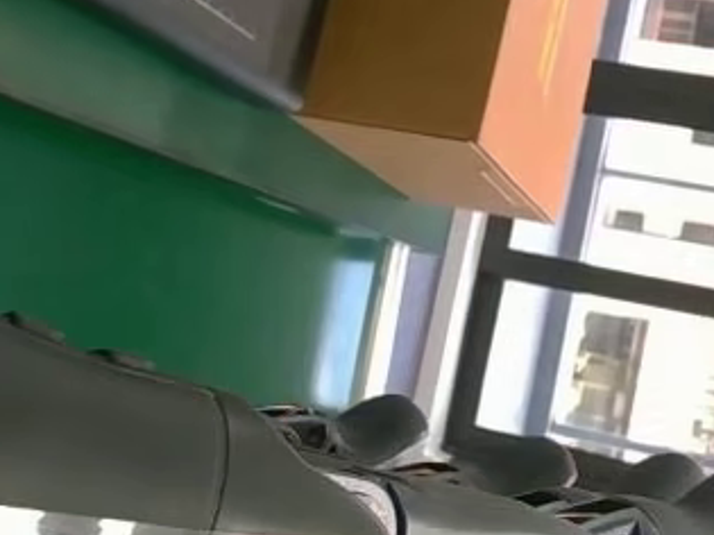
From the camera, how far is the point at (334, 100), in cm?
50

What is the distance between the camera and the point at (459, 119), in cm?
48

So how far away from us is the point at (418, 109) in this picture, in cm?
49

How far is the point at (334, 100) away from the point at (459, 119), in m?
0.06

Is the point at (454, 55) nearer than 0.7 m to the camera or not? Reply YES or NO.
YES

